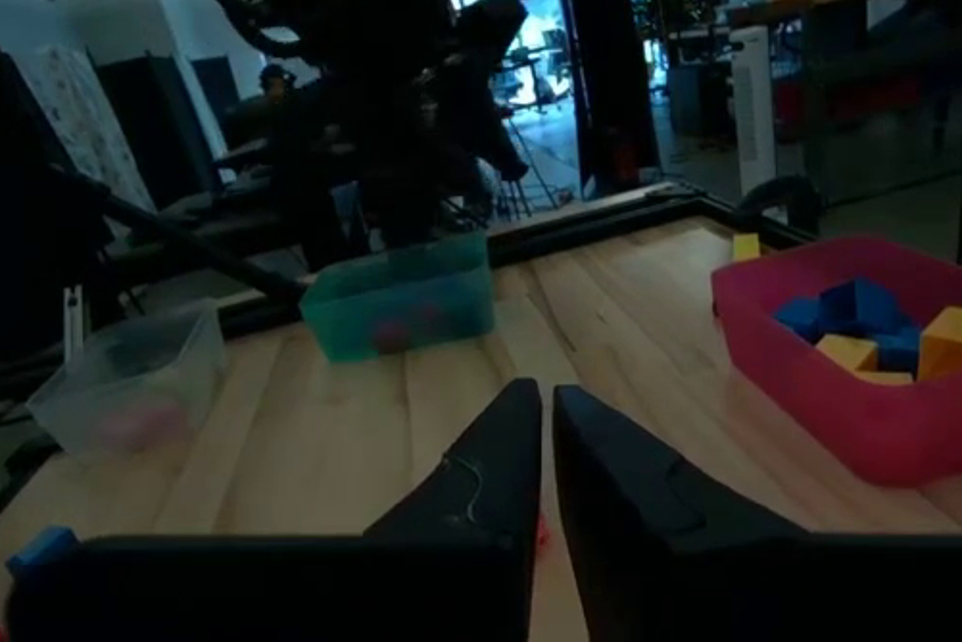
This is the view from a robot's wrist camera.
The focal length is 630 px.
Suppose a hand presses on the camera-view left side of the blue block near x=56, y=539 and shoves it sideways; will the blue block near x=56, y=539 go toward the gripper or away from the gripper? Toward the gripper.
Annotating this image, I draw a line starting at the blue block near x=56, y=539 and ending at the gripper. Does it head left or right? Right.
